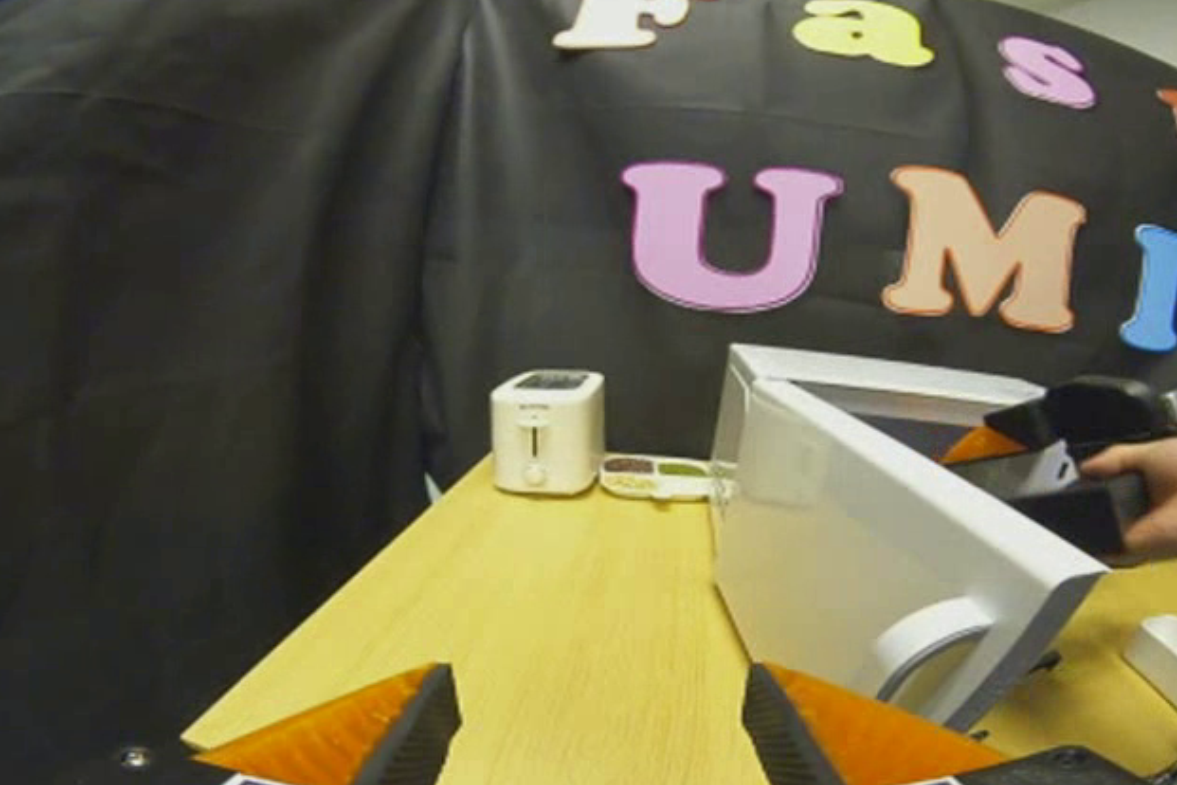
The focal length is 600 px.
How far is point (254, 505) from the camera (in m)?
0.63
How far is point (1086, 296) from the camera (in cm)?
71.8
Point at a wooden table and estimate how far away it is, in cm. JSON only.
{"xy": [567, 653], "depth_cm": 43.3}
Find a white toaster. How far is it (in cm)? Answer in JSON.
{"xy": [548, 431], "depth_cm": 69.7}
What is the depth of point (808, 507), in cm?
35.9
